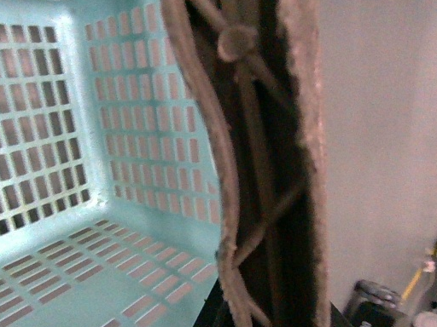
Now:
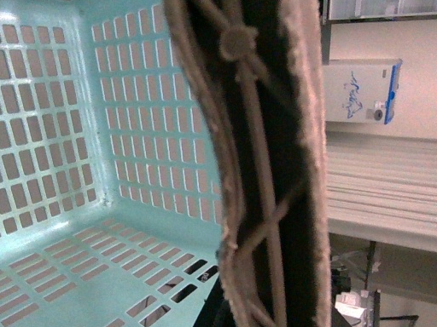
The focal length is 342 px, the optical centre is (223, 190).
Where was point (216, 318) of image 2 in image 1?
on the gripper
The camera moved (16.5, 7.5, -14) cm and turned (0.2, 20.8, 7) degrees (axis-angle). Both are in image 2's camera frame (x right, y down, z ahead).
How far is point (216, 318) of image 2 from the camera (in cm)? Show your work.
In image 1: it moves with the camera, so can't triangulate
Estimated depth ~ 7.9 cm
